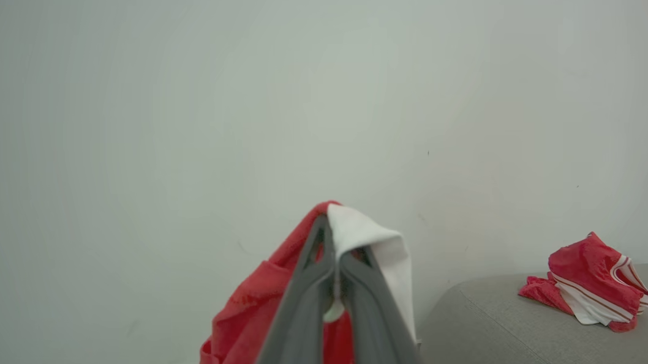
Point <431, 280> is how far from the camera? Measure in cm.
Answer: 78.5 cm
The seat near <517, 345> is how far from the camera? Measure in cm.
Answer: 47.6 cm
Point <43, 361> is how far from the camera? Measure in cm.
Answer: 54.1 cm
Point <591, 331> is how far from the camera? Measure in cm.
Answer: 46.4 cm
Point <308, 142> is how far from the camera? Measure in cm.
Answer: 60.7 cm
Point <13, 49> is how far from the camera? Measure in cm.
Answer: 44.2 cm
